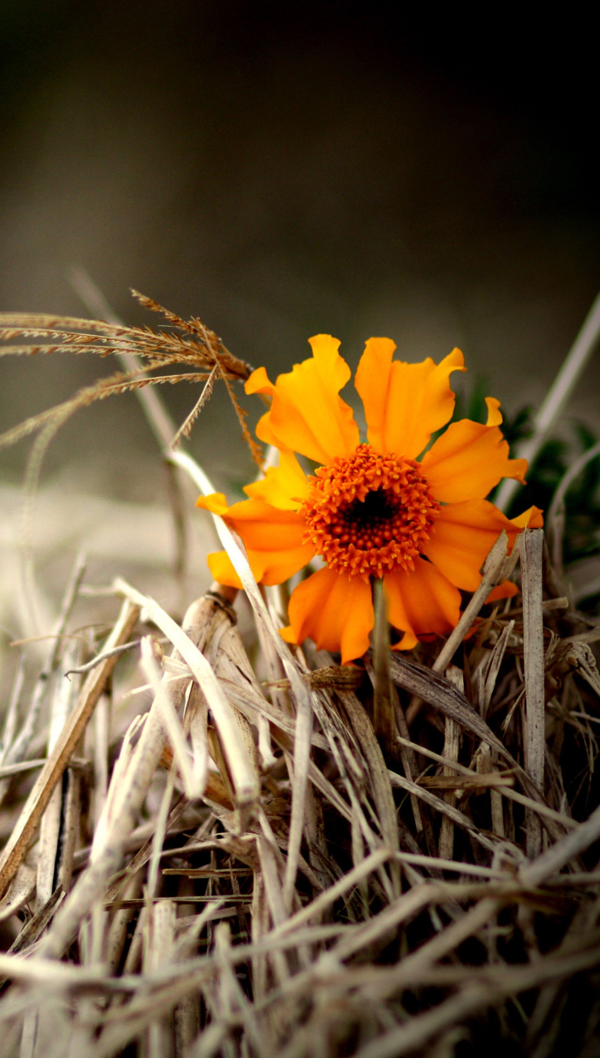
object width the orange flower disc: 1.7 centimeters.
the orange petal at <309, 405> grasp width: 1.4 centimeters.
measured distance the orange flower disc at <369, 513> to the orange petal at <309, 405>: 1.7 centimeters.
true width of the orange flower: 4.5 centimeters.
the dry grass blade at <533, 672> to the orange flower at <372, 496> straight line: 3.1 centimeters.
the orange flower camera depth: 8.7 centimeters.
